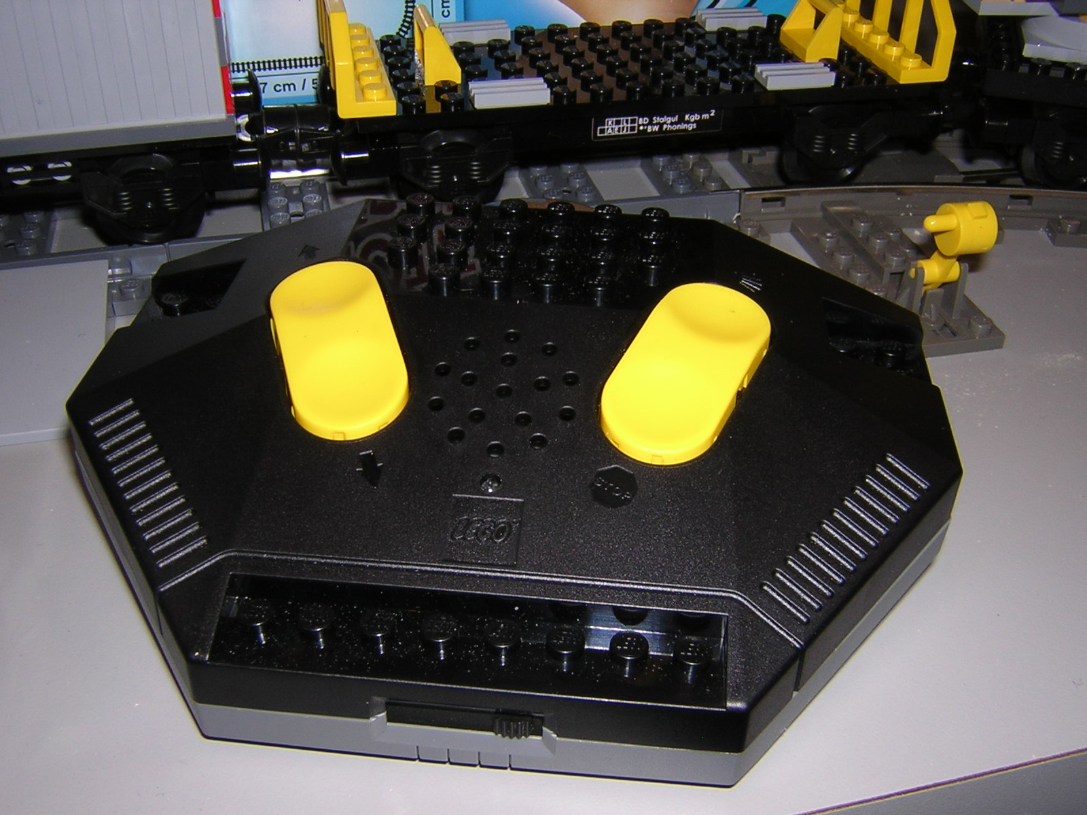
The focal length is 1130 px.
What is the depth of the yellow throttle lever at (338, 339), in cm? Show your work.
Opposite edges: (319, 264), (361, 439)
Actual size: about 2.7 cm
Apparent size = sqrt((361 - 319)^2 + (439 - 264)^2) = 180 px
Distance = focal length * actual size / apparent size = 1130 * 2.7 / 180 = 16.9 cm
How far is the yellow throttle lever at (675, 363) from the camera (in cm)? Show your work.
Opposite edges: (736, 290), (631, 458)
Actual size: about 2.9 cm
Apparent size = sqrt((736 - 631)^2 + (458 - 290)^2) = 198 px
Distance = focal length * actual size / apparent size = 1130 * 2.9 / 198 = 16.6 cm
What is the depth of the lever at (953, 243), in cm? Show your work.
Opposite edges: (952, 203), (952, 282)
Actual size: about 1.6 cm
Apparent size = 282 - 203 = 79 px
Distance = focal length * actual size / apparent size = 1130 * 1.6 / 79 = 22.9 cm
